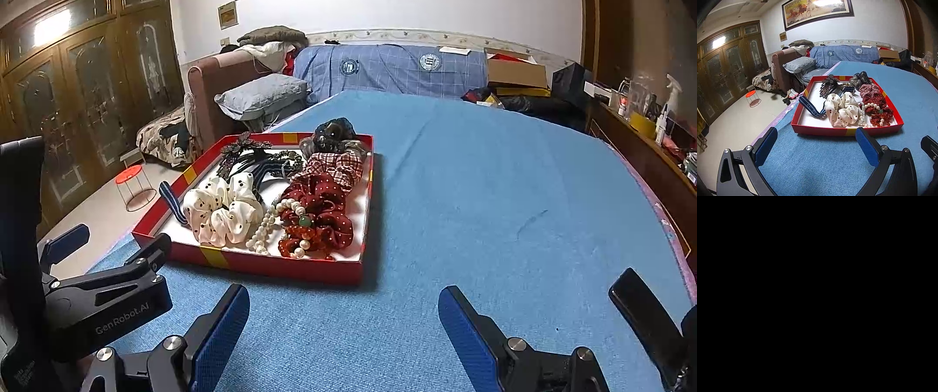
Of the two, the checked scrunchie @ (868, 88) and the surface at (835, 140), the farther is the checked scrunchie @ (868, 88).
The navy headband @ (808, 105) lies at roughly 0.229 m from the camera.
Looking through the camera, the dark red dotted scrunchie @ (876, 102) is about 0.205 m away.
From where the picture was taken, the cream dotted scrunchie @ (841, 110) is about 0.204 m away.
